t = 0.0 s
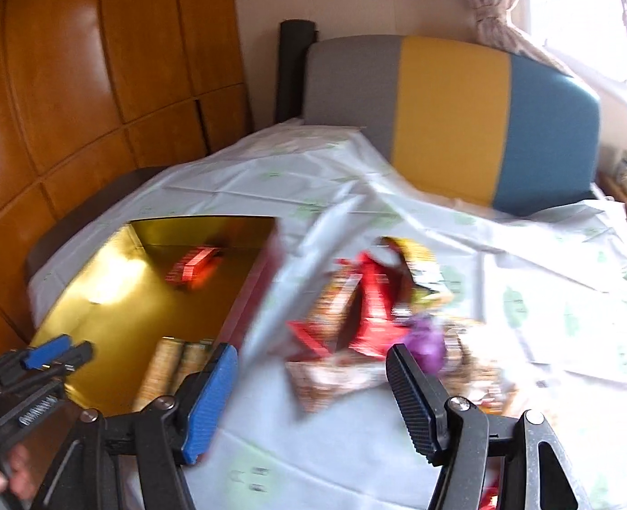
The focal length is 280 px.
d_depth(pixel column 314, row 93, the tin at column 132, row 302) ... 0.638 m
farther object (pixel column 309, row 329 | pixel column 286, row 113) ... pixel column 286, row 113
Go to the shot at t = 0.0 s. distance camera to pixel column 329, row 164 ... 0.572 m
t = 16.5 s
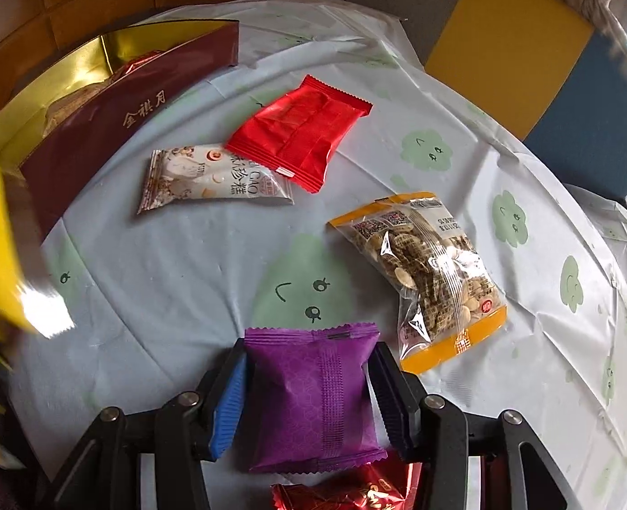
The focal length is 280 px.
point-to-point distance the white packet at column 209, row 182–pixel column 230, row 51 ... 0.178 m
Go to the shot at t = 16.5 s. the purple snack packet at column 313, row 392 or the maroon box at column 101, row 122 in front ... the purple snack packet
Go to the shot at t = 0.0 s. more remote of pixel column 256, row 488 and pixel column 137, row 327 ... pixel column 137, row 327
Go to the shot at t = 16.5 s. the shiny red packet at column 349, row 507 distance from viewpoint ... 0.071 m
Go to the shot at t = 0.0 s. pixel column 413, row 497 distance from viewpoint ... 0.135 m
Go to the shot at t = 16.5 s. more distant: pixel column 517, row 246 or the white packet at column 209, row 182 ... pixel column 517, row 246
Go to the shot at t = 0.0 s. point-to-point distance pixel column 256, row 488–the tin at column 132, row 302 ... 0.277 m
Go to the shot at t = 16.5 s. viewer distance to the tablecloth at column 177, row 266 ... 0.128 m
